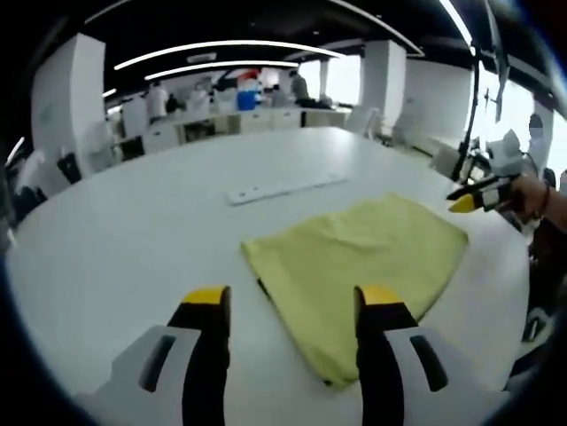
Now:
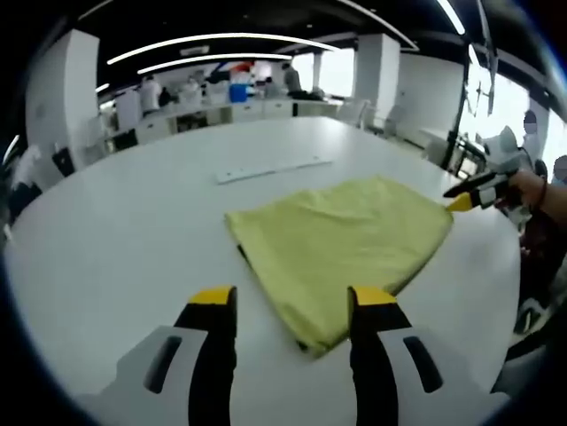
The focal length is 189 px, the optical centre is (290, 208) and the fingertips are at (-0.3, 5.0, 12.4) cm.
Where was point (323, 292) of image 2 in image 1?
[346, 328]
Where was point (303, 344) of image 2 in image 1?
[327, 379]
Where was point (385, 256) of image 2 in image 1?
[404, 285]
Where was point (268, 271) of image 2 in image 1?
[290, 307]
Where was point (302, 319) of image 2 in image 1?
[326, 357]
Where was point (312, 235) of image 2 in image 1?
[330, 264]
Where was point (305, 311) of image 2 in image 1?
[329, 350]
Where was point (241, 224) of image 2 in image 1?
[259, 254]
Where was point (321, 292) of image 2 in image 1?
[343, 328]
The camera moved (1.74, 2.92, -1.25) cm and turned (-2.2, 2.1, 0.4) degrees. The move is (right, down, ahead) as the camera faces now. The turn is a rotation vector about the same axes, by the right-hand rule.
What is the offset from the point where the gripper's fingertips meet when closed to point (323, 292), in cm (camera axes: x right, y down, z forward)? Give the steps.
Same point in image 1: (346, 328)
Lens distortion: too large to triangulate
Depth ≈ 17.8 cm
Right of the camera ≈ 3.4 cm
Down from the camera ≈ 8.6 cm
From the fingertips = (right, down, depth) - fingertips = (3.4, 8.6, 17.8) - (-0.3, 5.0, 12.4) = (3.7, 3.6, 5.4) cm
If I closed now, would that point be between the fingertips? no
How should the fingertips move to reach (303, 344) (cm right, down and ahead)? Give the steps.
Same point in image 1: (327, 379)
Lens distortion: too large to triangulate
Depth ≈ 13.6 cm
Right of the camera ≈ 1.2 cm
Down from the camera ≈ 12.0 cm
From the fingertips = (right, down, depth) - fingertips = (1.2, 12.0, 13.6) - (-0.3, 5.0, 12.4) = (1.5, 7.0, 1.2) cm
If I closed now, would that point be between the fingertips? no
